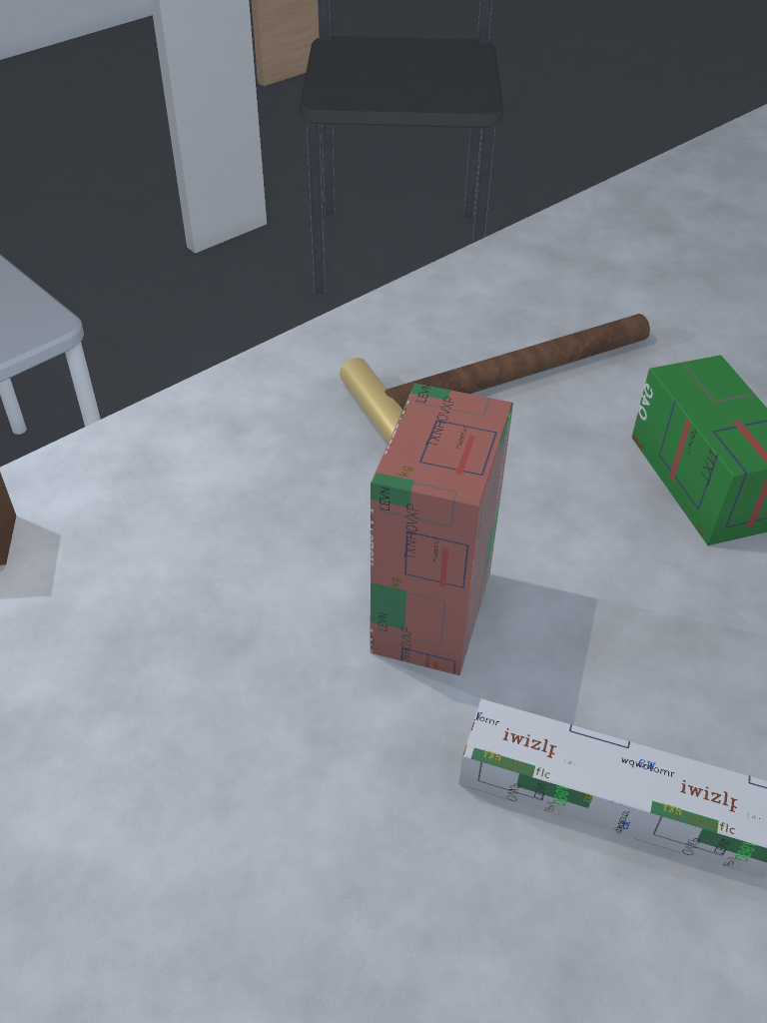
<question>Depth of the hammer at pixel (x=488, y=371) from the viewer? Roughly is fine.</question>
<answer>roughly 87 cm</answer>
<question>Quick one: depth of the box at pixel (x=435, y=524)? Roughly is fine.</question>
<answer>roughly 58 cm</answer>
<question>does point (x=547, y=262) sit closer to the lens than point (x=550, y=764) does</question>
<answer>no</answer>
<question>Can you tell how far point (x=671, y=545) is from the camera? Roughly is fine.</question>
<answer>roughly 76 cm</answer>
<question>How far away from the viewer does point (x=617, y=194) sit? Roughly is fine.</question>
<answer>roughly 113 cm</answer>
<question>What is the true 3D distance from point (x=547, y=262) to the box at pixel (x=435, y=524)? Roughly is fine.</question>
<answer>roughly 55 cm</answer>
